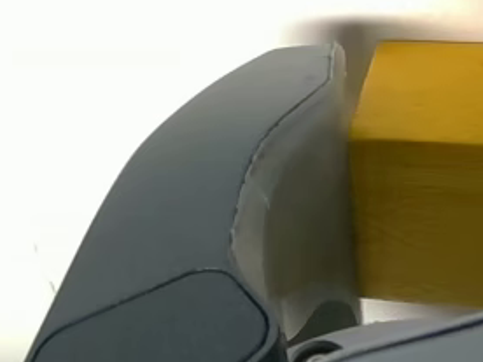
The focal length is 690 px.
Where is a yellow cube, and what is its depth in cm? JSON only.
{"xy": [462, 144], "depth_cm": 11.5}
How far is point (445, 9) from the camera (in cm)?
14.7
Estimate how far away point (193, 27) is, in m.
0.162
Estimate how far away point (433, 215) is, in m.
0.122
